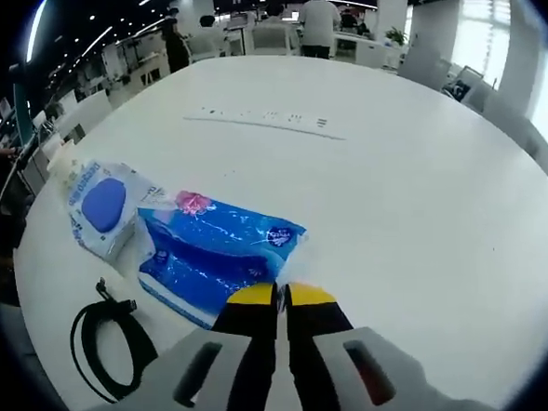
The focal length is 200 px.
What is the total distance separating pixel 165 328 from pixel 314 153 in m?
0.267

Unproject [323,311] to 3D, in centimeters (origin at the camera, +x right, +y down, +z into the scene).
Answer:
(2.2, 5.0, 8.0)

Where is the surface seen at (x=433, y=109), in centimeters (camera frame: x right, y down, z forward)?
(60.4, -36.4, 49.8)

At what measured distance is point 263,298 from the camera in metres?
0.094

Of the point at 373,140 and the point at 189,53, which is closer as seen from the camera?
the point at 373,140

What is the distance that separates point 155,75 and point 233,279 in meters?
5.017

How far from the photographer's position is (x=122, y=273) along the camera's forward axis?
14.6 centimetres

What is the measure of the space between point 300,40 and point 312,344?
8.361ft

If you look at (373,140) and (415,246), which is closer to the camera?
(415,246)

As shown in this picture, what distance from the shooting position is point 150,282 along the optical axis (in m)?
0.137

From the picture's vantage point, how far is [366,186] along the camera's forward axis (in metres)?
0.223

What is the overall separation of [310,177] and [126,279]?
0.232 metres

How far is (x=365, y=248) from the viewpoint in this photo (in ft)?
0.558

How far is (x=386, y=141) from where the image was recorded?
0.969 feet

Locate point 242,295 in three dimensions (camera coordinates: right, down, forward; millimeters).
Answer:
(-17, 47, 95)

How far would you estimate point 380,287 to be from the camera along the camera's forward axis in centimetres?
14.4

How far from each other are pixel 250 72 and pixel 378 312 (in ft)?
2.478

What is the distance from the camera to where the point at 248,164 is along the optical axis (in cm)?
24.6

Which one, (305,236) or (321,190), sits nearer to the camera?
(305,236)

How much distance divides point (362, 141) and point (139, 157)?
1.221 ft

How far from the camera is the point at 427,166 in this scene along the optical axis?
0.840ft

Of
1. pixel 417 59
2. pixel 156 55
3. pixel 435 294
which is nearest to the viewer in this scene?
pixel 435 294

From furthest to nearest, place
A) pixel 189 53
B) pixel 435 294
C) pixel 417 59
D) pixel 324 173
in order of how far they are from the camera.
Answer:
1. pixel 189 53
2. pixel 417 59
3. pixel 324 173
4. pixel 435 294
